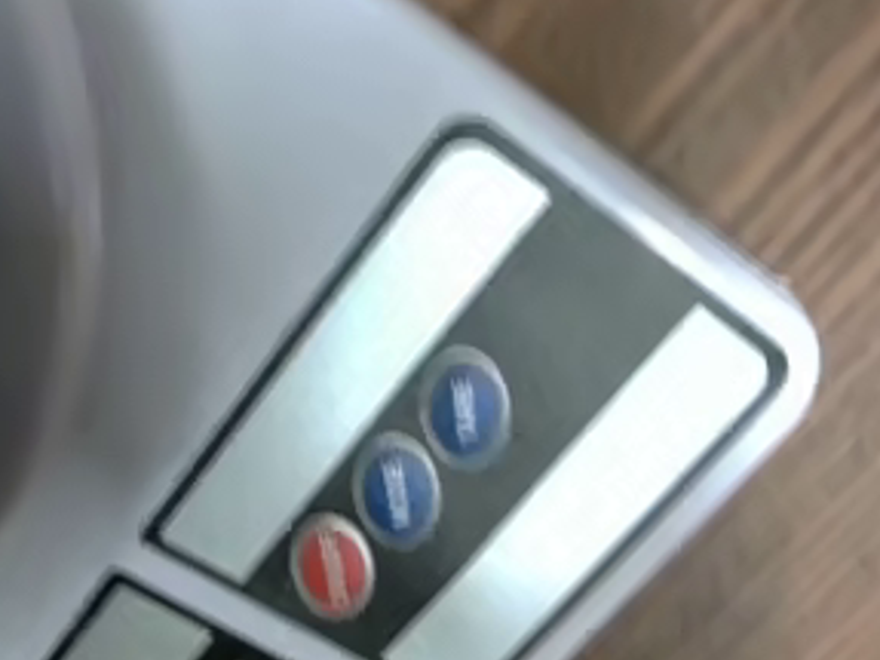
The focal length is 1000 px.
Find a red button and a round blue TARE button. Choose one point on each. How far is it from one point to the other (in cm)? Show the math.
Red button: at (329, 547), depth: about 13.4 cm
Round blue TARE button: at (397, 486), depth: about 13.1 cm
Gap in the image plane: about 1.2 cm
Depth gap = 13.4 - 13.1 = 0.3 cm
Total distance = sqrt(gap in the image plane^2 + depth gap^2) = sqrt(1.2^2 + 0.3^2) = 1.2 cm
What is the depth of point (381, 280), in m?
0.12
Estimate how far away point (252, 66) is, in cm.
11.1
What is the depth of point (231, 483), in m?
0.13
